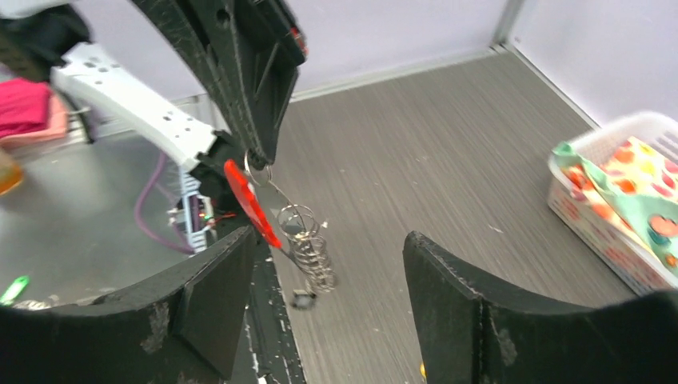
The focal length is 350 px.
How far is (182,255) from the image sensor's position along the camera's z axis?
1.868 feet

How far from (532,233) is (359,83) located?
48.6 centimetres

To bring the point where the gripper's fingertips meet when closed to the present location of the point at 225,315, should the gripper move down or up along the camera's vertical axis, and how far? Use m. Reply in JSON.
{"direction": "down", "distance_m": 0.021}

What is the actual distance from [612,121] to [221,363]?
885 millimetres

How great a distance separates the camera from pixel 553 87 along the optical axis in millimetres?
794

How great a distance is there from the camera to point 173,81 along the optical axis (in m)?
0.743

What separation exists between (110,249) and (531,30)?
1.030m

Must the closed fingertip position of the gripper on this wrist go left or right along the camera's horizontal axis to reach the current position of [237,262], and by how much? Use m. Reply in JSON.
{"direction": "left", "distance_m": 0.032}

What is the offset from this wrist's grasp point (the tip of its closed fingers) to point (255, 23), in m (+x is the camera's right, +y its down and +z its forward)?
(-0.045, -0.122, 0.057)

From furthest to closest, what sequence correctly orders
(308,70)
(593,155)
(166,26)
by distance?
(308,70) > (593,155) > (166,26)

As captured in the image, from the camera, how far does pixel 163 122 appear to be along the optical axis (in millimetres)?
466

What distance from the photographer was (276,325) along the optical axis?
0.507m

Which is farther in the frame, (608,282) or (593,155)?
(593,155)

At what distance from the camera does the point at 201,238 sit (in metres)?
0.585

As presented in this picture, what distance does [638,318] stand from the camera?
0.131 ft

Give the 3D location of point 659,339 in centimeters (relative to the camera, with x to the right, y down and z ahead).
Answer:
(3.6, 1.6, 3.8)

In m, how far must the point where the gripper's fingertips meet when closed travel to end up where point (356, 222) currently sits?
0.454

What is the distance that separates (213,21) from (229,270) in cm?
14.0

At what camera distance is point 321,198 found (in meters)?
0.630

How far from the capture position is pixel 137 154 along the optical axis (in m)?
0.696

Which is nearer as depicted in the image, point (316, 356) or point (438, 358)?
point (438, 358)

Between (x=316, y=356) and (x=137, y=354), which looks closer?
(x=137, y=354)

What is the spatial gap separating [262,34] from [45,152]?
28.87 inches

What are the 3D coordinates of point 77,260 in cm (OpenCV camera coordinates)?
(-42.5, 10.6, 56.6)

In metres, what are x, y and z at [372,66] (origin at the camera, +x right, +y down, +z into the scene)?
(0.096, -0.331, 0.884)

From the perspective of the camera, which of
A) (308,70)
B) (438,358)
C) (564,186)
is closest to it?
(438,358)

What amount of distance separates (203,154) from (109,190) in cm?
28.9
